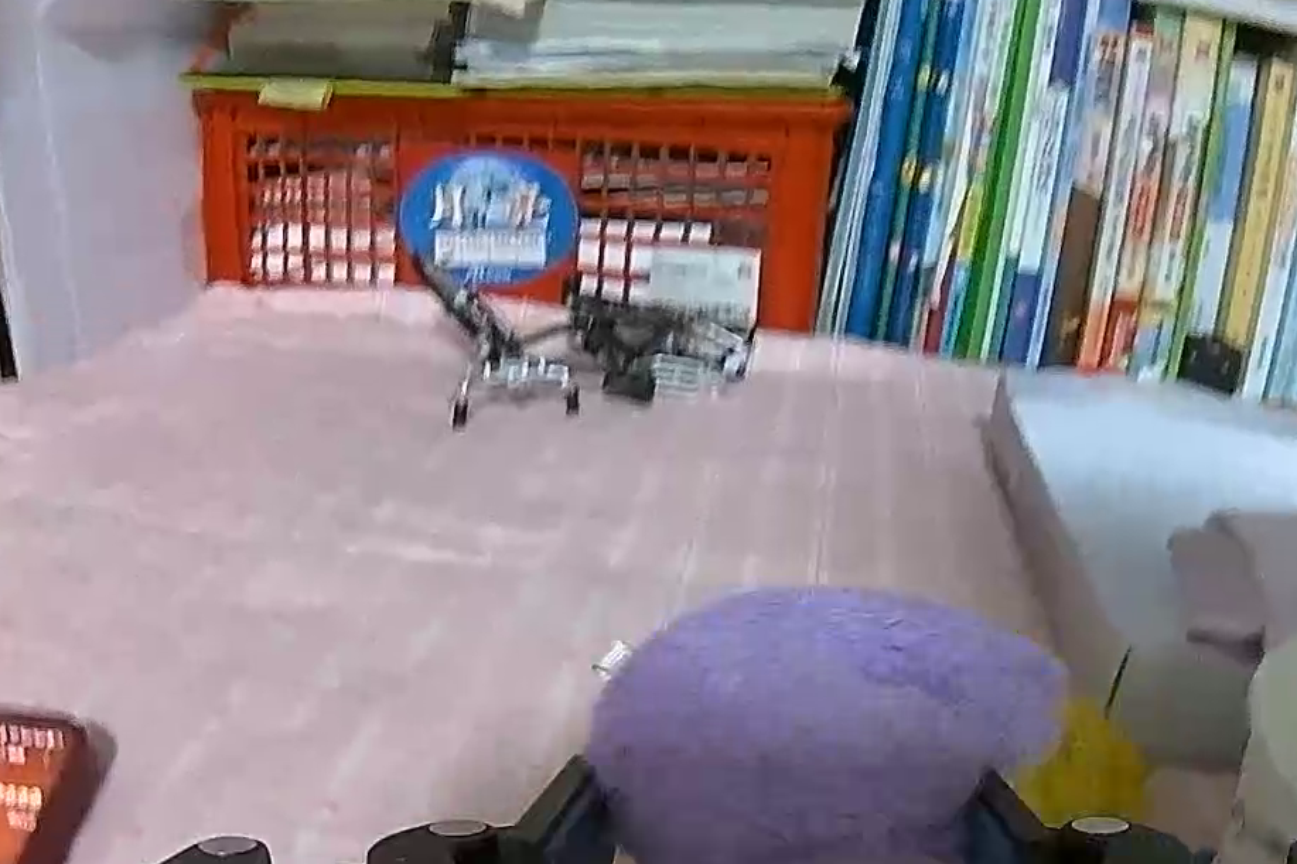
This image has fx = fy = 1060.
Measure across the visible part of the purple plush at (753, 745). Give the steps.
Physical size ~ 6.6 cm
Endpoints: (589, 745), (1050, 745)
Size in pixels = 1050 - 589 = 461 px
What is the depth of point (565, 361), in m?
0.504
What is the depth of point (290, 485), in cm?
37.4
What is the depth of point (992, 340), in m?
0.619
